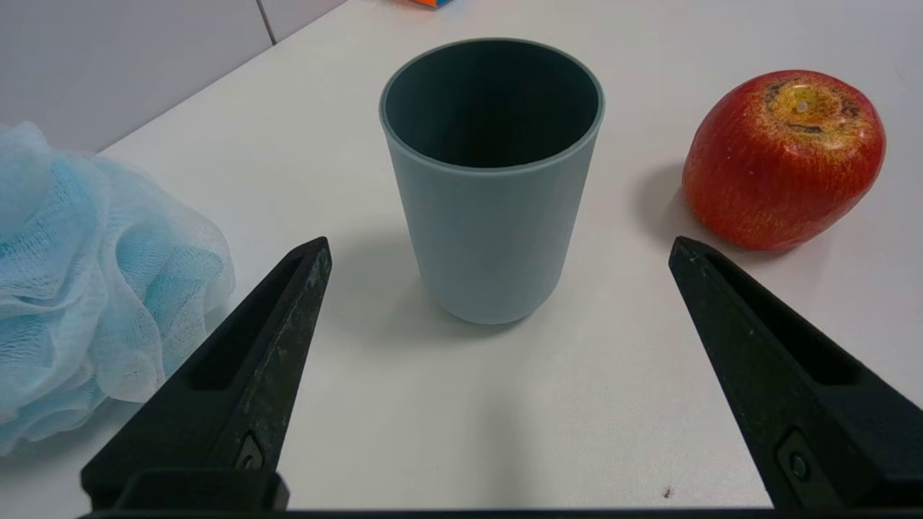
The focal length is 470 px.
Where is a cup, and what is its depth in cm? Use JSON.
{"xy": [495, 187], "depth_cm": 13.0}
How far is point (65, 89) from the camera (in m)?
0.27
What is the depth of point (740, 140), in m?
0.20
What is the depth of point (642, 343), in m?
0.20
